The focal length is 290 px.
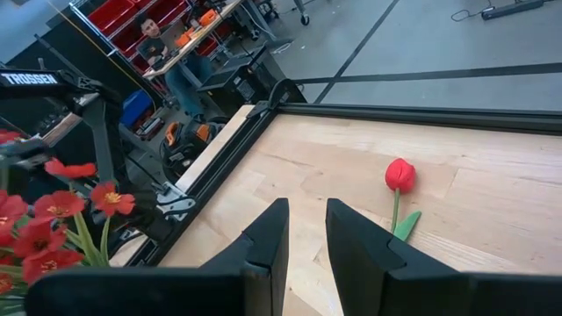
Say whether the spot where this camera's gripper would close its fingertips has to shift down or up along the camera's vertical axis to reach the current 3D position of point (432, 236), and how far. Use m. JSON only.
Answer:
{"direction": "down", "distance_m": 0.067}

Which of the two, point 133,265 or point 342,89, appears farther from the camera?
point 342,89

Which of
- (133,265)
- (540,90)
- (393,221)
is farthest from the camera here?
(540,90)

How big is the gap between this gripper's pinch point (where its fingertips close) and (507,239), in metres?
0.267

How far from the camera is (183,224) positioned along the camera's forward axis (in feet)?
1.897

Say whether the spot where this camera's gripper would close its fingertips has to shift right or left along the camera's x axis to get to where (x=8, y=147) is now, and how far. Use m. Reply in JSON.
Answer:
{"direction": "left", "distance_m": 0.347}

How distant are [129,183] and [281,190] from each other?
0.278 m

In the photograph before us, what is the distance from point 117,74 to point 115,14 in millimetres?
764

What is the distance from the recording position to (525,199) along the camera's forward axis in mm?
283

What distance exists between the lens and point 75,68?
360.4cm

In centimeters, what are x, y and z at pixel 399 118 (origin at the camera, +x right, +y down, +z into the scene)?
(18.2, -6.3, 44.2)

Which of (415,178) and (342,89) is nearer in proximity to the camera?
(415,178)

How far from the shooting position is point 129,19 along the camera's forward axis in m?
3.443

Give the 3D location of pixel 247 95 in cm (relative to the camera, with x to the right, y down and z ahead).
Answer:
(-27.2, -49.3, 218.4)

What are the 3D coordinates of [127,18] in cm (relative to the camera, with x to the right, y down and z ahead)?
(-190.1, -172.4, 344.7)

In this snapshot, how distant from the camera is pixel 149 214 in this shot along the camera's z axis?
0.541 meters

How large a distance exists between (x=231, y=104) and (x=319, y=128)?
181.1cm

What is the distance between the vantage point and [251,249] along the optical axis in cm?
6.4

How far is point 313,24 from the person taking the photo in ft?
10.906

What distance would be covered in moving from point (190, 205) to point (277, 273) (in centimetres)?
56.1

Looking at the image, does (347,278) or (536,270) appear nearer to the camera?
(347,278)

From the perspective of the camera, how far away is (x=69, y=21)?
3.448 metres

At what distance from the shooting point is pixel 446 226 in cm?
30.8

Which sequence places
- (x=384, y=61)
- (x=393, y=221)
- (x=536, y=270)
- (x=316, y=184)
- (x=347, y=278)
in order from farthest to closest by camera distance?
(x=384, y=61), (x=316, y=184), (x=393, y=221), (x=536, y=270), (x=347, y=278)

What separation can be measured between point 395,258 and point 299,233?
361 mm

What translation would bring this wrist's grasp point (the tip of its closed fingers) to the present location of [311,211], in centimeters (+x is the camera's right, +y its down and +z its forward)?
(3.3, 6.1, 31.8)

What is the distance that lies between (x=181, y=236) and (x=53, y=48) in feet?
13.737
